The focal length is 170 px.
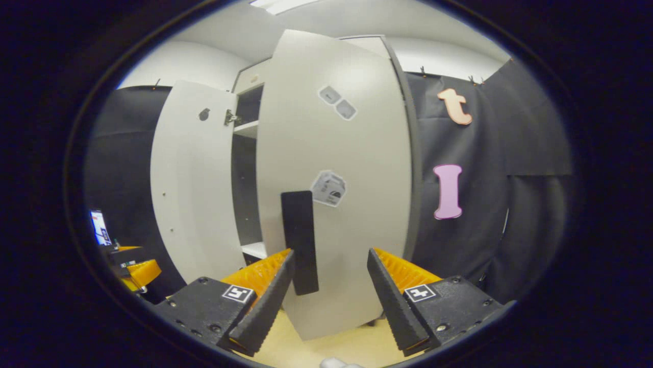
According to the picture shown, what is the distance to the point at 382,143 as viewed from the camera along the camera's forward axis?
0.262m

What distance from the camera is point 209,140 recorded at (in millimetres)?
350

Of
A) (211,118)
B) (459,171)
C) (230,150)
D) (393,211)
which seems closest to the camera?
(393,211)

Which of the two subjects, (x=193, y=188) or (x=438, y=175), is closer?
(x=193, y=188)

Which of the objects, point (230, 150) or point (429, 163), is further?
point (429, 163)

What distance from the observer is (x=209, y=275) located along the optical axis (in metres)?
0.306

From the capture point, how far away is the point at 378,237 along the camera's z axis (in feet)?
0.903

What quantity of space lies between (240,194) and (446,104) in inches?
43.00

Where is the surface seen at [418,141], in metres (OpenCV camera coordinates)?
(0.161, -0.095, 0.249)

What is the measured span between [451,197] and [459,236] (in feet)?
0.844

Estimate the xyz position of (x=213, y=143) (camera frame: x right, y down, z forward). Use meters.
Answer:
(-0.329, -0.144, 0.364)

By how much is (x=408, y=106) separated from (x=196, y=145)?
0.504 meters

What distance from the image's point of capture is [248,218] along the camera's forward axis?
0.515 meters

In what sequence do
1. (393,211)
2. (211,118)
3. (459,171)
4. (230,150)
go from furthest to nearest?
1. (459,171)
2. (230,150)
3. (211,118)
4. (393,211)

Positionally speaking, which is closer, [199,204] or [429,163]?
[199,204]

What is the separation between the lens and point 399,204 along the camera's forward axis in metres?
0.270

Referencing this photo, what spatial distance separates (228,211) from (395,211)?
454mm

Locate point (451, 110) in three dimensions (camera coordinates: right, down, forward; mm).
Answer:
(666, -475, 588)

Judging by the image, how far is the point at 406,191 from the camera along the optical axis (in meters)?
0.266

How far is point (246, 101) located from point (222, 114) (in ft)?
0.439

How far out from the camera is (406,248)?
0.273m

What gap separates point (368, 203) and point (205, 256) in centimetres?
45.2

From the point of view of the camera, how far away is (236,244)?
438mm
